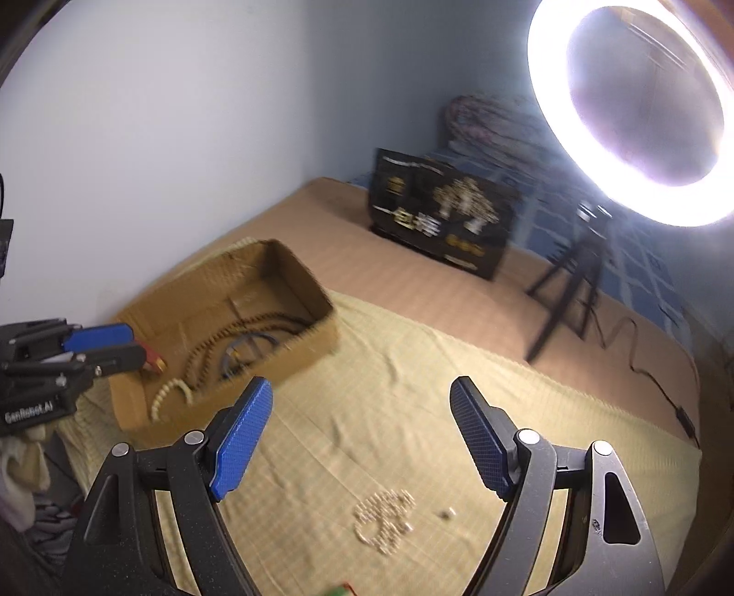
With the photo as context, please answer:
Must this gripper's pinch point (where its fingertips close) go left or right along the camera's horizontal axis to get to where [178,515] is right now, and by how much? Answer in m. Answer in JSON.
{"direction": "left", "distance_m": 0.044}

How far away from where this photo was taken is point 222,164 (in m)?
0.42

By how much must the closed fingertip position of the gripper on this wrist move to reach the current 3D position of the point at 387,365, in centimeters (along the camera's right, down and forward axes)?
(2.7, 2.9, 17.0)

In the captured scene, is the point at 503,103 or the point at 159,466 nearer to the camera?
the point at 159,466

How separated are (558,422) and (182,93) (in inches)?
26.83

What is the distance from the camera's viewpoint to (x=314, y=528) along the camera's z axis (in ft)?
0.59

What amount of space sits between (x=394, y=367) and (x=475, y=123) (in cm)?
96.8

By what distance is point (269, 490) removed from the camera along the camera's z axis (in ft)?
0.67

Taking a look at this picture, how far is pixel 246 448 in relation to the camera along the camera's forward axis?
0.267ft

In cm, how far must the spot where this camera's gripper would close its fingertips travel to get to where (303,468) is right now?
15.4

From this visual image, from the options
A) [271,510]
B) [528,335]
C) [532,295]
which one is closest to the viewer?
[271,510]

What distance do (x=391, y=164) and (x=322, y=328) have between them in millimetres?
285

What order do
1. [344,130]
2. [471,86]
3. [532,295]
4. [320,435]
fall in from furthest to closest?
1. [471,86]
2. [344,130]
3. [532,295]
4. [320,435]

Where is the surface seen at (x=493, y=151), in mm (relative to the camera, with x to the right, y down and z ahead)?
(484, -561, 842)

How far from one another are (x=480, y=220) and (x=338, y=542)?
41.0 centimetres

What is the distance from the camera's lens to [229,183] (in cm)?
45.1

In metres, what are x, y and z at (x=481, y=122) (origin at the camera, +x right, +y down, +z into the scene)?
(0.433, -0.656, 0.793)

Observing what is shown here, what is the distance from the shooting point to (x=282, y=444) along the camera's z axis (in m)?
0.24

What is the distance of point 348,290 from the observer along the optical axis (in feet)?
1.25

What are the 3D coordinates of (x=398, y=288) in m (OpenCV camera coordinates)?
(0.051, -0.022, 0.387)

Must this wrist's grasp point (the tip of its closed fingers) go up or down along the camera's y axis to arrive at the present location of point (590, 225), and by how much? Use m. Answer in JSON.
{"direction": "up", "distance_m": 0.123}

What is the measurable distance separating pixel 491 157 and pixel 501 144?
0.07 m

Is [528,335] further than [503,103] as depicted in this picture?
No

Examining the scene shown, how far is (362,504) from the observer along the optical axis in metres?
0.20

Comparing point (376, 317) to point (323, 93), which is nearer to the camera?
point (376, 317)

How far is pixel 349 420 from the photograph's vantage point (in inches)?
10.09

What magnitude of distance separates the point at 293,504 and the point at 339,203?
1.715ft
